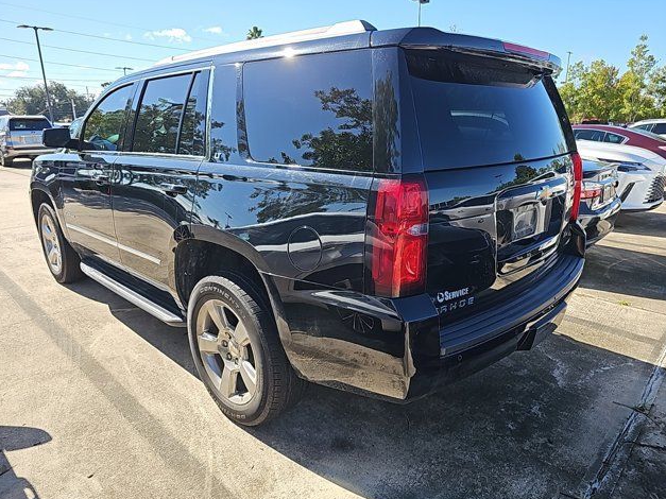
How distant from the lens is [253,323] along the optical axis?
2.44 m

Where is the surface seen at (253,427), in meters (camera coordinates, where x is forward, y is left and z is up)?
(2.71, 0.45, -1.01)

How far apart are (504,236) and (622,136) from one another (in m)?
9.36

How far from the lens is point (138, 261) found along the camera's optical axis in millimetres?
3453

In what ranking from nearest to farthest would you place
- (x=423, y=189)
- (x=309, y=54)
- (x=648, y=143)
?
(x=423, y=189) < (x=309, y=54) < (x=648, y=143)

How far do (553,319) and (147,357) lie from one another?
109 inches

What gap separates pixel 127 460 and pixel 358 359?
1.38 metres

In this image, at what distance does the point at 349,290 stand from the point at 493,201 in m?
0.77

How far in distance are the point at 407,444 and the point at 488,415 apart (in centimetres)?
56

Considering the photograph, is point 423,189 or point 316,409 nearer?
point 423,189

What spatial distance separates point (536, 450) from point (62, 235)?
4498mm

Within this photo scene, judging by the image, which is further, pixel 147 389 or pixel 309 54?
pixel 147 389

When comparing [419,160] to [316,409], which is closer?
[419,160]

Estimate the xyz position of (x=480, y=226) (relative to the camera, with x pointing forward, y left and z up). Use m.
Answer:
(2.10, -0.65, 0.10)

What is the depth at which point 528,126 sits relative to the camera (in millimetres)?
2566

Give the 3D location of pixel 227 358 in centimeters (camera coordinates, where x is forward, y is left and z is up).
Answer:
(278, 61, -64)

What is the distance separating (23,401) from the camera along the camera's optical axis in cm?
297

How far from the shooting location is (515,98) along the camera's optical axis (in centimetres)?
255

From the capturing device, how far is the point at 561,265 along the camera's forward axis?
2.94 metres

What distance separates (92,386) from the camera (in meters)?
3.12

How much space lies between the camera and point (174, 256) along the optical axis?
2.99 m

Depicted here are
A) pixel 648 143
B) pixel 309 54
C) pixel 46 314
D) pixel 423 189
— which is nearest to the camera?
pixel 423 189

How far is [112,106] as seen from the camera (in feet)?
12.6
